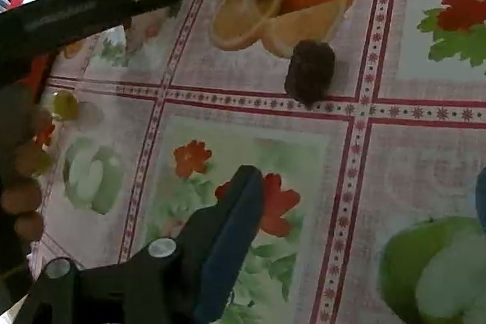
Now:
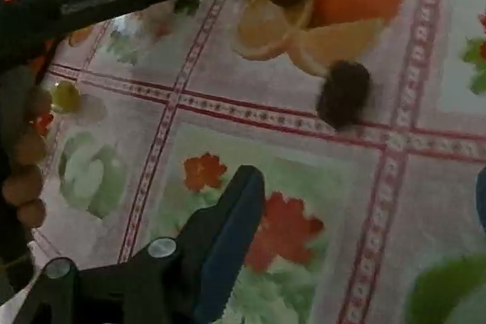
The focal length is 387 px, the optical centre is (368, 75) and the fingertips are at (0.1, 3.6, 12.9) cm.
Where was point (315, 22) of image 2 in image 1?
[284, 10]
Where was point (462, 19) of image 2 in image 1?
out of view
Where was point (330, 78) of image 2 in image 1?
[297, 58]
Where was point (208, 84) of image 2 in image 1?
[191, 77]
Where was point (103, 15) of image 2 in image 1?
[91, 26]
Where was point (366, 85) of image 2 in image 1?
[332, 63]
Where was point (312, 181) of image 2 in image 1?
[287, 156]
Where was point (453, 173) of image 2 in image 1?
[416, 138]
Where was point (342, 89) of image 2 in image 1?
[309, 67]
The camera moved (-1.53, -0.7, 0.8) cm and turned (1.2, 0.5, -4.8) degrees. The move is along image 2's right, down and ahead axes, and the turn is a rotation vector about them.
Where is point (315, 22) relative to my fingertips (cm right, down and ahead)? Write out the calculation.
In image 1: (284, 10)
Lens distortion: small
Without the rotation = (284, 10) rotated by (-1.2, -0.5, 4.8) degrees = (286, 11)
Shift in x = 286 − 315 = -29 px
Pixels from centre = 286 − 368 = -82 px
Depth = (focal length × move right − pixels from centre × move ahead) ÷ shift = (387 × (-1.53) − (-82) × 0.8) ÷ (-29) = (-592.11 − (-65.6)) ÷ (-29) = -526.51 ÷ (-29) = 18.2 cm
Right of the camera = (x − centre x) × depth ÷ focal length = (315 − 368) × 18.2 ÷ 387 = -2.5 cm
Down from the camera = (y − centre y) × depth ÷ focal length = (22 − 75) × 18.2 ÷ 387 = -2.5 cm
Offset = (right, down, depth) − fingertips = (-2.5, -2.5, 18.2) − (0.1, 3.6, 12.9) = (-2.6, -6.1, 5.3) cm
Would the fingertips close on that exact spot? no
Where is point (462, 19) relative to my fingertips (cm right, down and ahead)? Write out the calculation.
In image 1: out of view, so can't triangulate
Estimated depth ≈ 15.3 cm
Right of the camera = (x − centre x) × depth ÷ focal length = (462 − 368) × 15.3 ÷ 387 = 3.7 cm
Down from the camera = (y − centre y) × depth ÷ focal length = (19 − 75) × 15.3 ÷ 387 = -2.2 cm
Offset = (right, down, depth) − fingertips = (3.7, -2.2, 15.3) − (0.1, 3.6, 12.9) = (3.6, -5.8, 2.4) cm
Would the fingertips close on that exact spot? no
